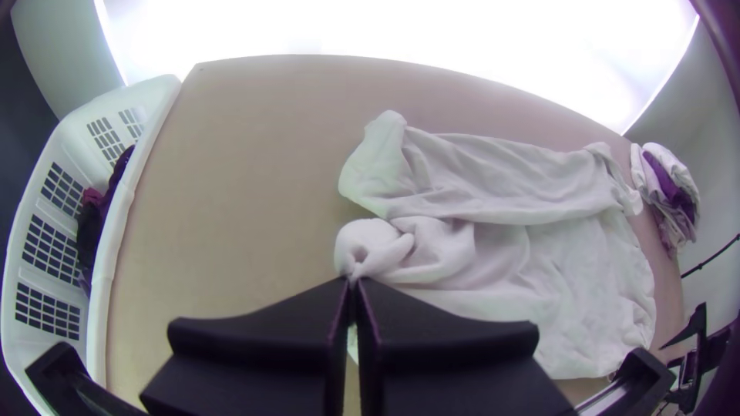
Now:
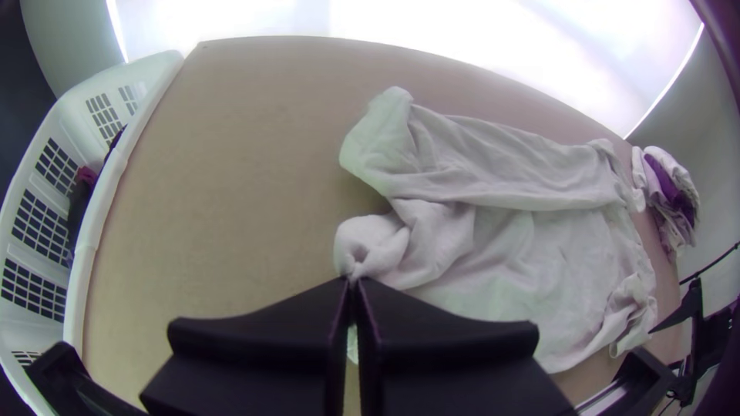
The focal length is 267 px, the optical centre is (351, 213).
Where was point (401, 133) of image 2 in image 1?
[397, 159]
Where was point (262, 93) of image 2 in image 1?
[262, 117]
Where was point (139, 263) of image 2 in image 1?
[155, 288]
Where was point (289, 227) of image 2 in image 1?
[295, 251]
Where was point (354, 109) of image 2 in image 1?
[353, 129]
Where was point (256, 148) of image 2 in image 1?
[259, 174]
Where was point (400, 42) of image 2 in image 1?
[396, 55]
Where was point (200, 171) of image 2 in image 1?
[207, 198]
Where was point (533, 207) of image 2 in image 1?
[528, 222]
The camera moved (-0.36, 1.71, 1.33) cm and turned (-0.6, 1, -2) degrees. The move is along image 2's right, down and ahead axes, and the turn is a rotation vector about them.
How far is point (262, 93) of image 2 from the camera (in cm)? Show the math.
In image 1: (262, 117)
Lens distortion: too large to triangulate
Depth ≈ 27.4 cm
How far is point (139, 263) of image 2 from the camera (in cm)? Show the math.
In image 1: (155, 288)
Lens distortion: too large to triangulate
Depth ≈ 17.0 cm
